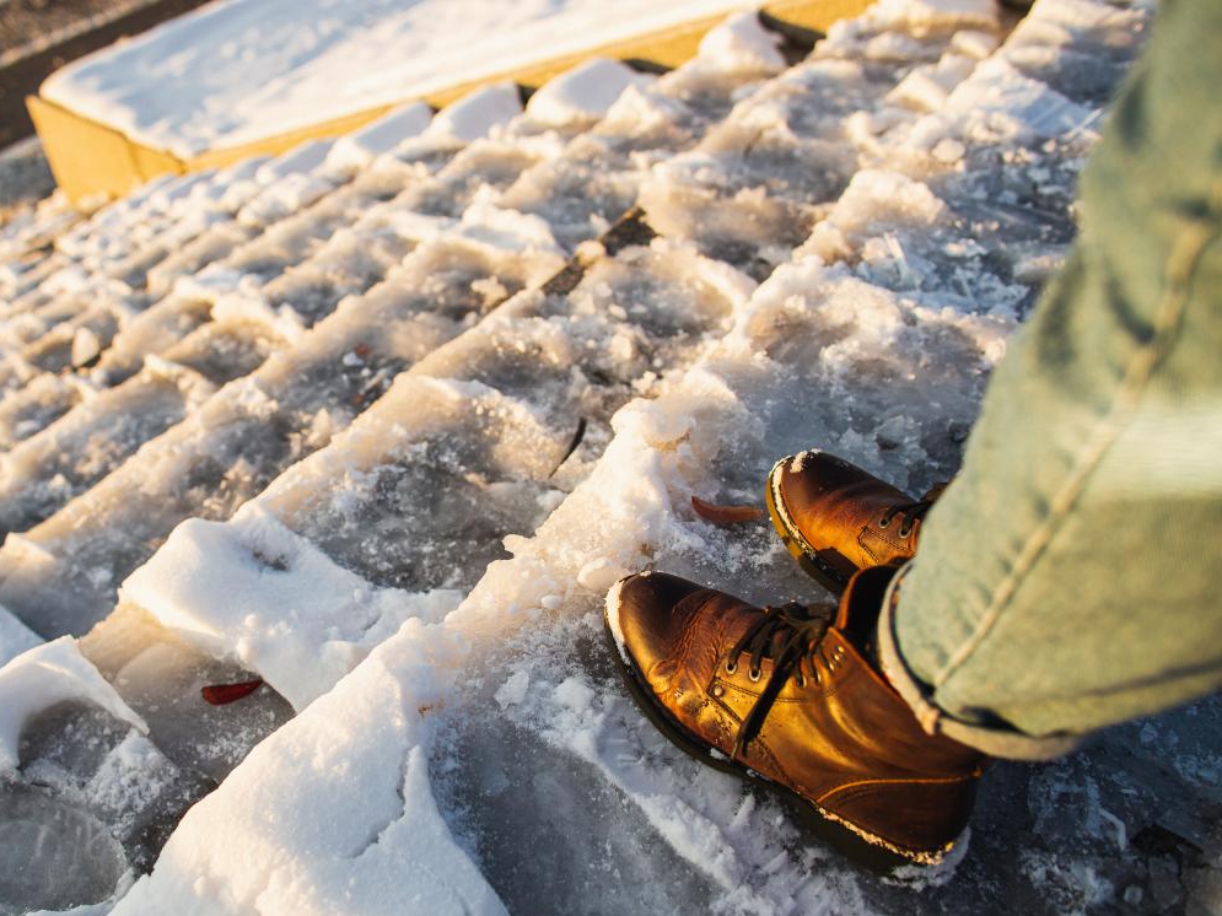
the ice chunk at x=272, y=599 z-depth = 32.6 in
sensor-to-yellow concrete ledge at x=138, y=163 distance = 107.4 in
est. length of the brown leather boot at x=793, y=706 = 10.6 in
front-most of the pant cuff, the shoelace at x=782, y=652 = The pant cuff
